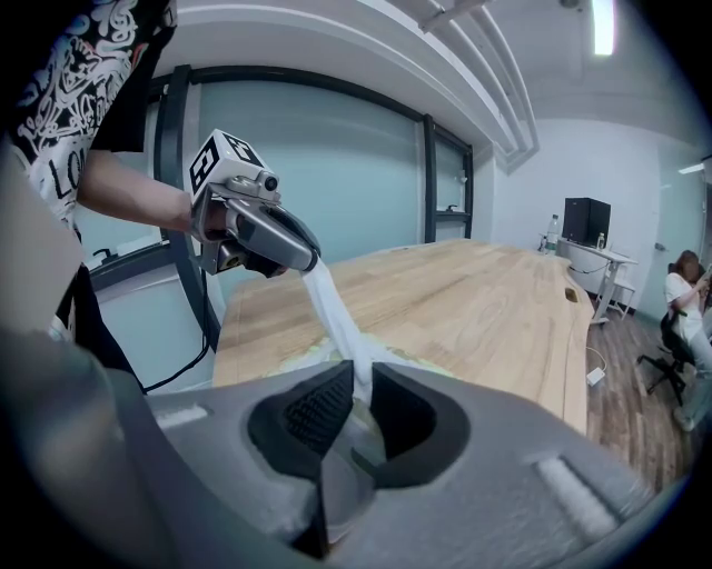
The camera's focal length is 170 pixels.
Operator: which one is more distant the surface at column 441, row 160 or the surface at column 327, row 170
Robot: surface at column 441, row 160
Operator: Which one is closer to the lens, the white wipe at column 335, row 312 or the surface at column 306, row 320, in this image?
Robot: white wipe at column 335, row 312
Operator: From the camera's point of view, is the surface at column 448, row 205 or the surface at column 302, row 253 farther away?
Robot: surface at column 448, row 205
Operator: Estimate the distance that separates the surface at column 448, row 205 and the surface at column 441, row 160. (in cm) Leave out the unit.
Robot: 48.0
